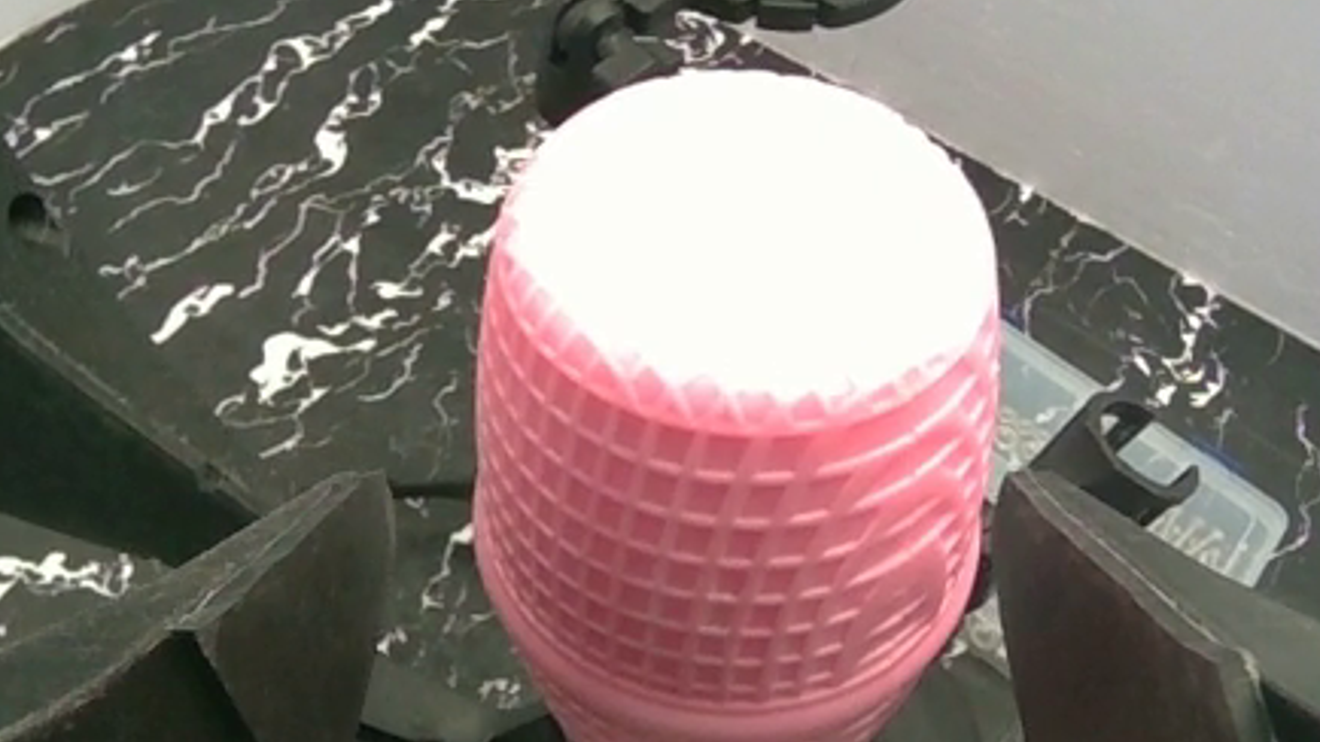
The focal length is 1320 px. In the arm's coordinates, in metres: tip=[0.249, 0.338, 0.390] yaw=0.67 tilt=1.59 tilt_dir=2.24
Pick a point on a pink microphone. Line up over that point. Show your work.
Pink microphone: at (737, 409)
Spot straight below the gripper: (688, 498)
Offset right in the image ≈ -0.004 m
Offset up in the image ≈ -0.030 m (as if seen from straight overhead; perspective puts the point's pixel above the landing spot)
Image right, in the arm's axes = (cos(yaw), sin(yaw)) = (cos(0.67), sin(0.67)) = (0.784, 0.621)
Image up, in the arm's axes = (-sin(yaw), cos(yaw)) = (-0.621, 0.784)
Move = offset right · image right + offset up · image up = -0.004 · (0.784, 0.621) + (-0.030) · (-0.621, 0.784) = (0.015, -0.026) m
Goal = tip + move = (0.249, 0.338) + (0.015, -0.026) = (0.264, 0.312) m
Distance to move = √(0.015² + (-0.026)²) = 0.030 m
Lined up already (within 0.02 m)? 0.030 ≥ 0.02, so no
